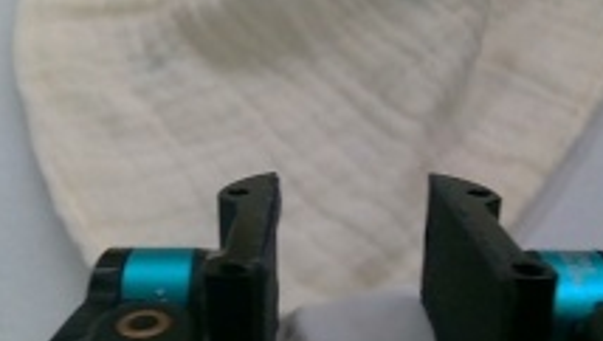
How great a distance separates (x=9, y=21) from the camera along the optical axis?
203 millimetres

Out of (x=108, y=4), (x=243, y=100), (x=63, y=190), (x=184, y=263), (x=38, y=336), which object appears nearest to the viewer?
(x=184, y=263)

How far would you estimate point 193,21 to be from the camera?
0.201m

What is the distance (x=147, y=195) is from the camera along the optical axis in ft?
0.544

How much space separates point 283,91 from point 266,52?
0.015 m

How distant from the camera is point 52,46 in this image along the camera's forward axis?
0.197 m

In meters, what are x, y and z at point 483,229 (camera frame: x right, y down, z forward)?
(0.026, 0.009, 0.088)

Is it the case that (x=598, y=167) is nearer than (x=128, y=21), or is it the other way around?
(x=598, y=167)

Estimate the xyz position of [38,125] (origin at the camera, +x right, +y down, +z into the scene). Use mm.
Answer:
(-77, -13, 178)

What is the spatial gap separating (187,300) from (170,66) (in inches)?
5.05

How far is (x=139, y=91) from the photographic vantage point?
0.616 feet

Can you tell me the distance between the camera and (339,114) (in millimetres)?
184

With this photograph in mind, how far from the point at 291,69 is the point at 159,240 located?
0.070m

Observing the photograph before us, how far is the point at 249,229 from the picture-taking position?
0.085m

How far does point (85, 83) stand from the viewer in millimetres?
189

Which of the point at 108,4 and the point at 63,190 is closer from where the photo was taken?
the point at 63,190

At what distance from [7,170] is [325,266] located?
92 millimetres

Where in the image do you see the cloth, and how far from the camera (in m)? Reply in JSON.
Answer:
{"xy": [331, 26], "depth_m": 0.195}
